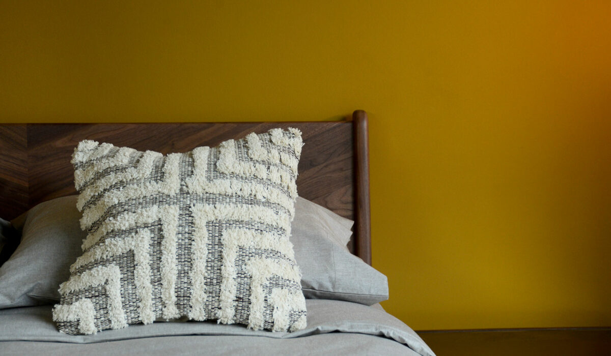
Out of the gray pillow seen at (x=332, y=258) and the rounded wooden headboard post seen at (x=361, y=187), closest to the camera is the gray pillow.
The scene depth at the textured cushion cover seen at (x=187, y=237) is 4.8 ft.
The distance between the lens and the spot at pixel (x=587, y=49) is 7.1 ft.
Of the spot at pixel (x=144, y=281) and the spot at pixel (x=35, y=182), the one in front from the camera's view is the spot at pixel (x=144, y=281).
The distance between the camera and the spot at pixel (x=397, y=236) comes out to 7.1 ft.
As the crow flies, the textured cushion cover seen at (x=187, y=237) to the gray pillow seen at (x=332, y=258) is 1.2 ft.
A string stretched from the spot at pixel (x=587, y=49) to the rounded wooden headboard post seen at (x=361, y=187) would measure 2.5 ft.
